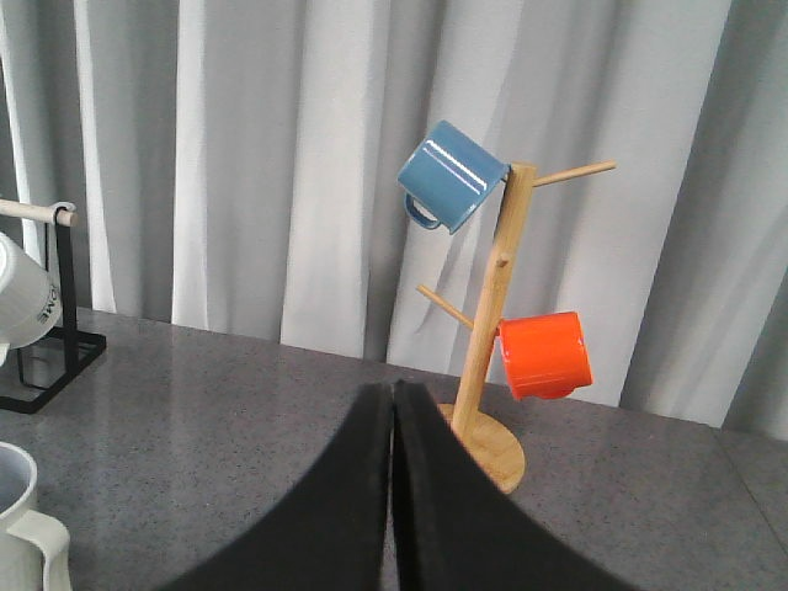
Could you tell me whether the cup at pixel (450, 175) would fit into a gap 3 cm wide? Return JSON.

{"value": false}

